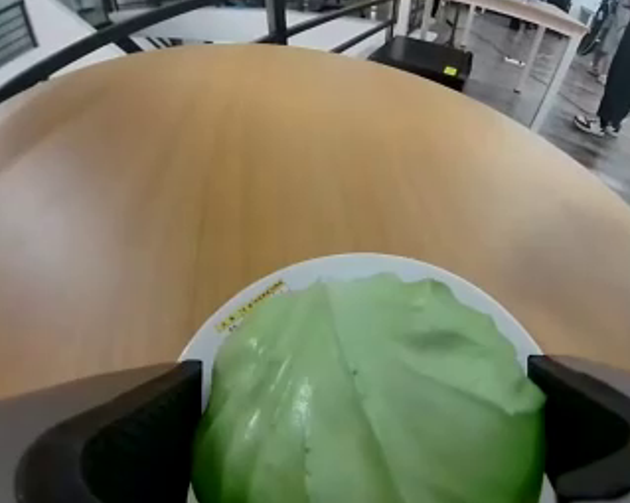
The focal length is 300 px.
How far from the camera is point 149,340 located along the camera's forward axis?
126 mm

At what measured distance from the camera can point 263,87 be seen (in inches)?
9.97

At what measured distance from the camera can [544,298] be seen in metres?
0.12

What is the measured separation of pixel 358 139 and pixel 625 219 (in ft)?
0.69

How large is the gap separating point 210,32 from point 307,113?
15.843 feet

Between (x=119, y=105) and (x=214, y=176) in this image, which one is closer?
(x=214, y=176)

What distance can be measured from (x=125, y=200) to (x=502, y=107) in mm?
2405

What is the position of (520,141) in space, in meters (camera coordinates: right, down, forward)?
(0.168, -0.090, 0.198)

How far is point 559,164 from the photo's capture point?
0.592ft

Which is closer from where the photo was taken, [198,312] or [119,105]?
[198,312]

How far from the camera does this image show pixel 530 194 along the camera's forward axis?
16.3cm

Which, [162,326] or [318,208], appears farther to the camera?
[318,208]

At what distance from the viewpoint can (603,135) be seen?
1.53 m

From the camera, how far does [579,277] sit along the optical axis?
12.6 cm

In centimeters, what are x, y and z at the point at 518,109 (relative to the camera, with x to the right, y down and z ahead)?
(151.8, -107.0, 175.7)

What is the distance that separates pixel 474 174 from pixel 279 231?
132 millimetres

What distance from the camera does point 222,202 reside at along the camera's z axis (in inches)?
6.71

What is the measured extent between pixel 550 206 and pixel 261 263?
18.2cm

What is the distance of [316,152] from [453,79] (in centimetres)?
104.1

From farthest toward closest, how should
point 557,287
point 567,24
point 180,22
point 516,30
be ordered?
1. point 180,22
2. point 516,30
3. point 567,24
4. point 557,287

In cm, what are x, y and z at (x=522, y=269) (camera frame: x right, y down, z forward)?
(10.7, 1.2, 13.3)

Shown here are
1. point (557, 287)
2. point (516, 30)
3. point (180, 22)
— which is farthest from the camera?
point (180, 22)

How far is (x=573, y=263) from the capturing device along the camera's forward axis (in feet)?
0.43
